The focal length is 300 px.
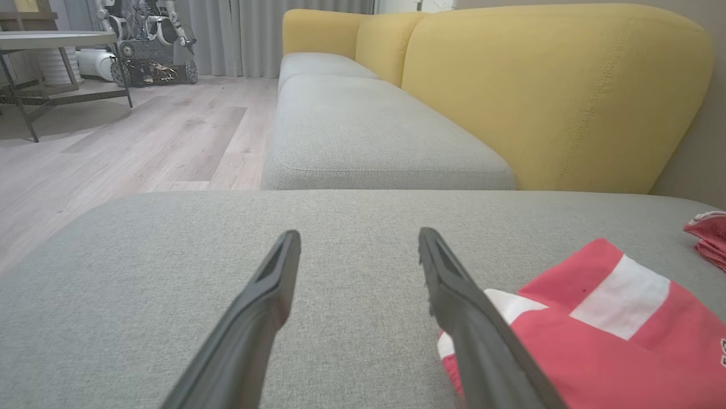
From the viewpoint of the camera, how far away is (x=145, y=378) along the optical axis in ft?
0.604

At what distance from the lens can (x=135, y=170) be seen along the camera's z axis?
1223mm

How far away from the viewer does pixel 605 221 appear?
0.405 meters

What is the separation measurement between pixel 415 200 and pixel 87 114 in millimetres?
2321

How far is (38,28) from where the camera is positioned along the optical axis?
197.8cm

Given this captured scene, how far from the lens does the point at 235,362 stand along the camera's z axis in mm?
62

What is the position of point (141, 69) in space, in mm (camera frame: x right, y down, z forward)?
(-1911, -1163, 2545)

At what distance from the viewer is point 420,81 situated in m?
1.322

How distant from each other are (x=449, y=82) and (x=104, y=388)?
115.6 cm

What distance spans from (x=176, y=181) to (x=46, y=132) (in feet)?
3.330

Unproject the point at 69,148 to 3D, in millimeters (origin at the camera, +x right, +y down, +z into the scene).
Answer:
(-1382, -266, 1356)

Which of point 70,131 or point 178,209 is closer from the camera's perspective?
point 178,209

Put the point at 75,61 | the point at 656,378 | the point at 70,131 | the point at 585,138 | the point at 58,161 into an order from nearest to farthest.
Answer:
1. the point at 656,378
2. the point at 585,138
3. the point at 58,161
4. the point at 70,131
5. the point at 75,61

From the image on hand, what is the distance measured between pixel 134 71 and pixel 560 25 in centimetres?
311.4

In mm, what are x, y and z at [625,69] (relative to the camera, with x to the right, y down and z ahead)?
(480, -247, 549)

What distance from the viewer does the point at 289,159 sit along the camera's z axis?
61.0cm

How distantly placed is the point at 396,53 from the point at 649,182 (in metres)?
1.268

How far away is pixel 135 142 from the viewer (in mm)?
1486

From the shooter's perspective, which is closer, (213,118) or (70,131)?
(70,131)

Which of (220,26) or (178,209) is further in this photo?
(220,26)

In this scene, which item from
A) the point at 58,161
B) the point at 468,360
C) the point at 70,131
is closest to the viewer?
the point at 468,360

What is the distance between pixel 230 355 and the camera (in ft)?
0.206

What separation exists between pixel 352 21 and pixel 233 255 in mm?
2746
